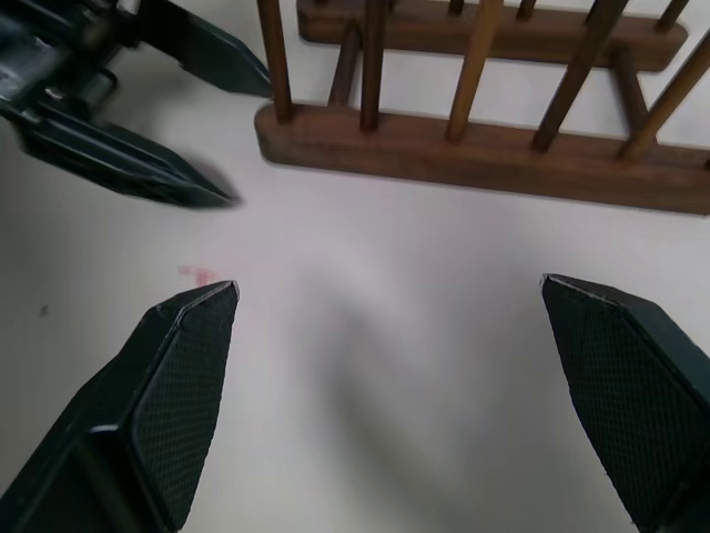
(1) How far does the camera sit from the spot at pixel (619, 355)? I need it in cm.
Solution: About 7.3 cm
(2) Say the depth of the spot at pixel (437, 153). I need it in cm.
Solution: About 18.8 cm
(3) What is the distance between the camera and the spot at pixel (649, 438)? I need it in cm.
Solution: About 6.6 cm
